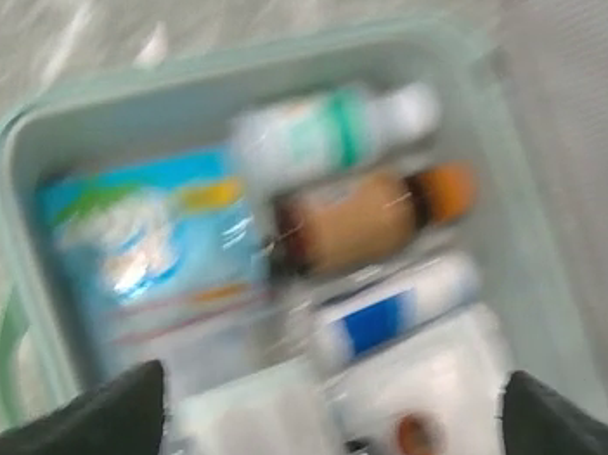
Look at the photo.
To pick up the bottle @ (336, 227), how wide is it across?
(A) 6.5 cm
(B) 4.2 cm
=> B
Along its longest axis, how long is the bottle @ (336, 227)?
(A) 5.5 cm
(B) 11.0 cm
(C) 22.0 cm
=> B
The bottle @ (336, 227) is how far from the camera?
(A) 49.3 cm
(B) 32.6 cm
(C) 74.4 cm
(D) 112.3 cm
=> B
